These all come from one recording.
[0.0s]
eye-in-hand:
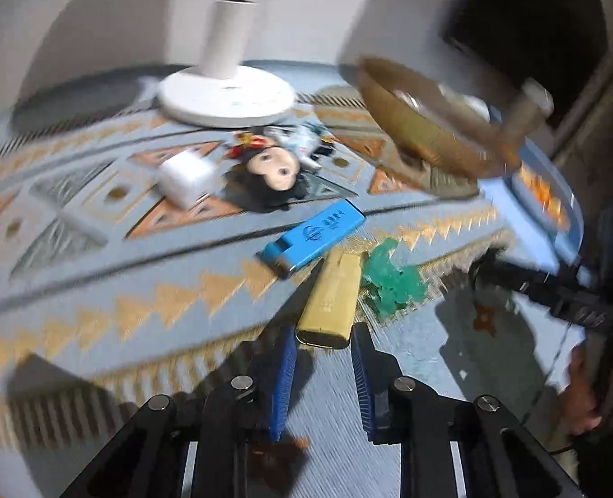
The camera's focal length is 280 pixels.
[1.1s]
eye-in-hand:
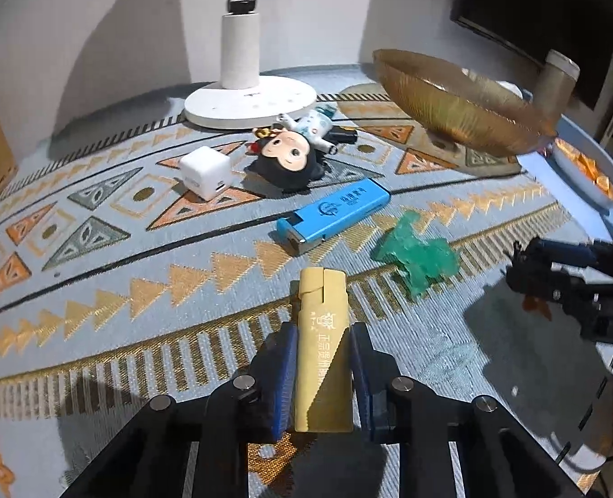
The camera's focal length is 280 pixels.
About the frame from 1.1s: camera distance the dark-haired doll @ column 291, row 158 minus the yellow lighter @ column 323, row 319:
5.2 centimeters
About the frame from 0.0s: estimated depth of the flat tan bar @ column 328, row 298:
12.9 centimeters
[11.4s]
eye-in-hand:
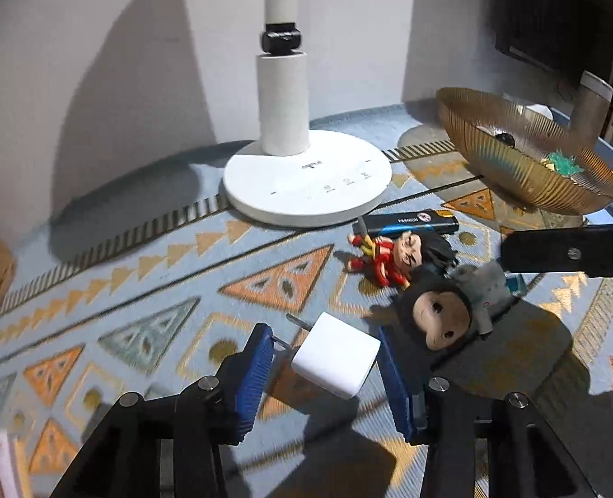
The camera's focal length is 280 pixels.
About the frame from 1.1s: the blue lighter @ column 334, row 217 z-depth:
16.4 centimeters
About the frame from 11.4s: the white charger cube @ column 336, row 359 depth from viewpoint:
10.0 centimeters
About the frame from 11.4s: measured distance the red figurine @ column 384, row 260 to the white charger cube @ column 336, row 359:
8.5 centimeters
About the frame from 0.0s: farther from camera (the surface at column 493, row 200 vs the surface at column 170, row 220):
The surface at column 493, row 200
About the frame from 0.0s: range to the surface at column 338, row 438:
11.9 centimeters
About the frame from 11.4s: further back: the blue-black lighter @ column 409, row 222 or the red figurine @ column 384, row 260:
The blue-black lighter
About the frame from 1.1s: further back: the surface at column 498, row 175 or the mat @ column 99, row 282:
The surface at column 498, row 175
